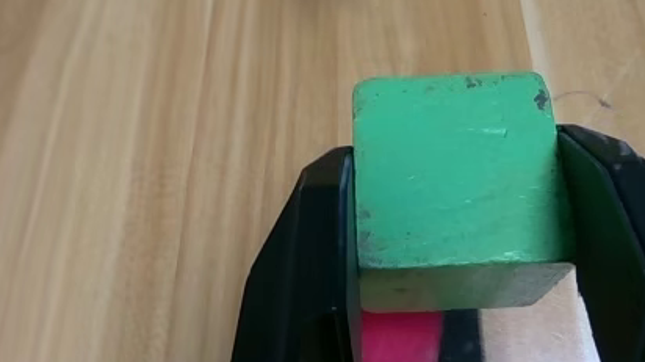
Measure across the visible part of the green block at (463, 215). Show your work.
Physical size ≈ 5.6 cm
Opposite edges: (458, 75), (467, 308)
Size in the image = sqrt((467 - 458)^2 + (308 - 75)^2) = 233 px
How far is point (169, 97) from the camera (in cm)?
25.2
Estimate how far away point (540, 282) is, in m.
0.13
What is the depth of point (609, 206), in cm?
10.1
